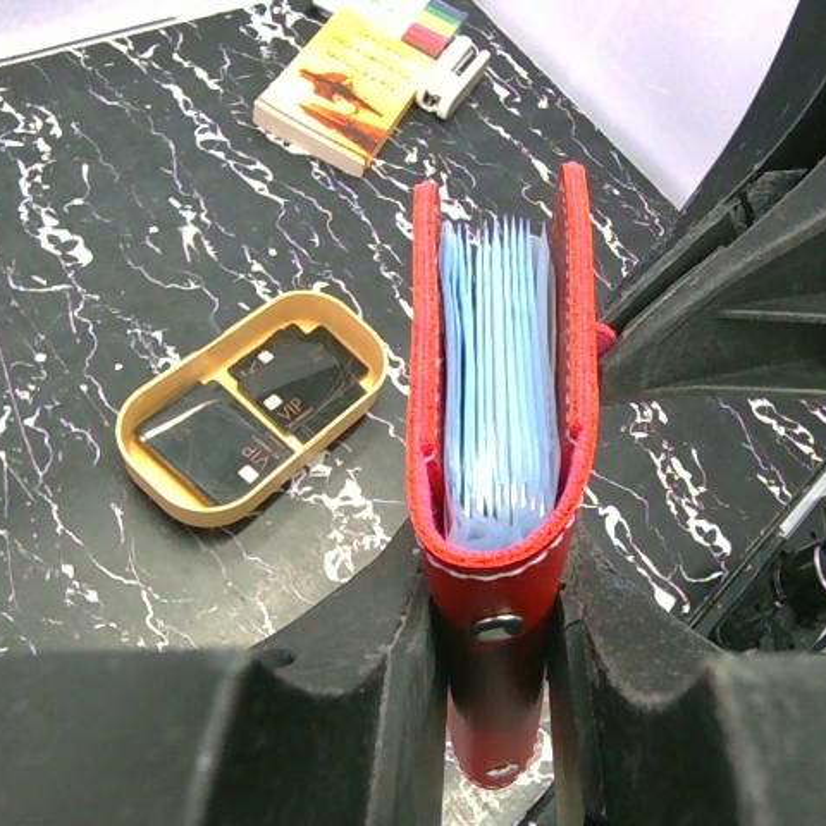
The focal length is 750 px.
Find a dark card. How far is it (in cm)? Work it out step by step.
Position in the image: (217, 448)
Edges: (170, 404), (255, 482)
Size in the image = √((255 − 170)² + (482 − 404)²) = 115 px
Actual size ≈ 7.9 cm
Distance = focal length × actual size ÷ size in the image = 750 × 7.9 ÷ 115 = 51.5 cm
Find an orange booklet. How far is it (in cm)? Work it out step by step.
Position in the image: (334, 104)
Edges: (294, 59), (395, 125)
Size in the image = √((395 − 294)² + (125 − 59)²) = 121 px
Actual size ≈ 11.1 cm
Distance = focal length × actual size ÷ size in the image = 750 × 11.1 ÷ 121 = 68.8 cm
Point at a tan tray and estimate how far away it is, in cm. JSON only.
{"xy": [314, 310], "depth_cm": 57.5}
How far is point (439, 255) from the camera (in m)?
0.112
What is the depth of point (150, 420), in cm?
49.3
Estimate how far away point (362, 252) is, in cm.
63.9
